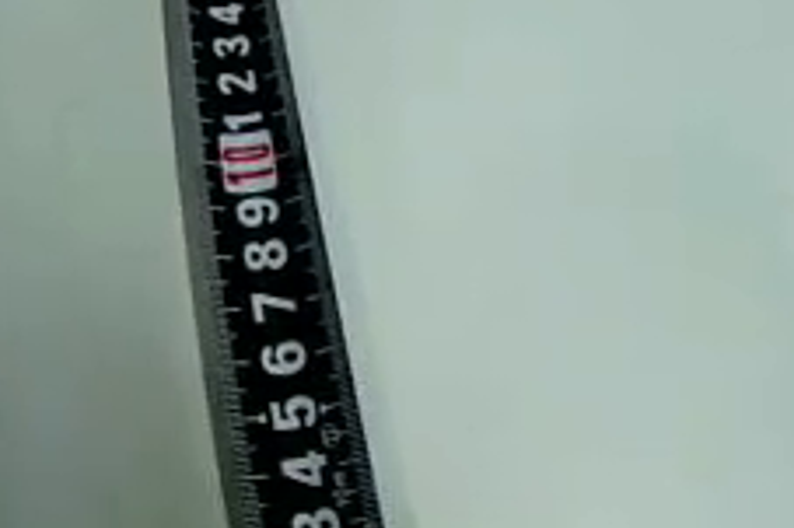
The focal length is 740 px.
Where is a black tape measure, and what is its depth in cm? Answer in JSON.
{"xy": [278, 365], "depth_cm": 12.8}
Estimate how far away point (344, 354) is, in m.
0.131
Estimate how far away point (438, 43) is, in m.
0.168
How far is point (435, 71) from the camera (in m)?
0.166
